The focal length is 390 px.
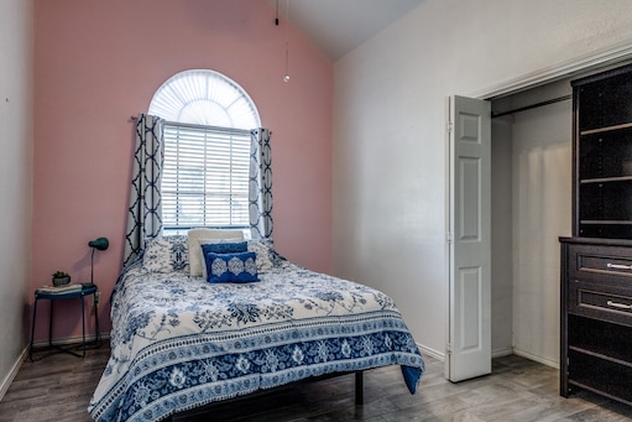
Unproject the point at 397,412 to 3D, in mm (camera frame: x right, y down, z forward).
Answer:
(480, 1199, 2304)

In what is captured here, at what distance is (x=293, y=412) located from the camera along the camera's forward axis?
7.37ft

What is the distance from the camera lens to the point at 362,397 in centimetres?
241

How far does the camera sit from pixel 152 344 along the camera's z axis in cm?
169

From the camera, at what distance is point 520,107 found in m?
3.37

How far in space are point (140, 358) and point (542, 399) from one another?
8.09 feet

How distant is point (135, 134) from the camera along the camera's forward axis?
12.1 feet

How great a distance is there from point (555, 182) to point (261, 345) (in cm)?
265

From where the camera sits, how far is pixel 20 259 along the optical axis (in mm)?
2852

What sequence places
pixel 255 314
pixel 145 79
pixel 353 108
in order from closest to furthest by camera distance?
pixel 255 314, pixel 145 79, pixel 353 108

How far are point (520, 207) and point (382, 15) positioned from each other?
2.17 metres

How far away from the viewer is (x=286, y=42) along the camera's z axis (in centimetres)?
449

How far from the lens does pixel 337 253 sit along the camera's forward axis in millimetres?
4641

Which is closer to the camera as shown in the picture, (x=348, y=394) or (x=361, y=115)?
(x=348, y=394)

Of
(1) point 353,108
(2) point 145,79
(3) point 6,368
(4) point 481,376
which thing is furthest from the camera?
(1) point 353,108

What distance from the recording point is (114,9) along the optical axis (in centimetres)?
363

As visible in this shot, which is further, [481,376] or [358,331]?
[481,376]

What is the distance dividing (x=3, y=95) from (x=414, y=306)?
3.53 meters

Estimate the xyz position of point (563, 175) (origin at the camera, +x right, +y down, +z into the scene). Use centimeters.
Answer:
(190, -27, 314)

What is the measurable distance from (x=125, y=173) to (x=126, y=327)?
7.27 feet

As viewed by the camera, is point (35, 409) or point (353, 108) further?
point (353, 108)

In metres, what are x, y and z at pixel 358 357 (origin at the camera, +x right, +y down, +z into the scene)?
(0.23, 0.82, 2.18)

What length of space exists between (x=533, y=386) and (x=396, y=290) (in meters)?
1.31
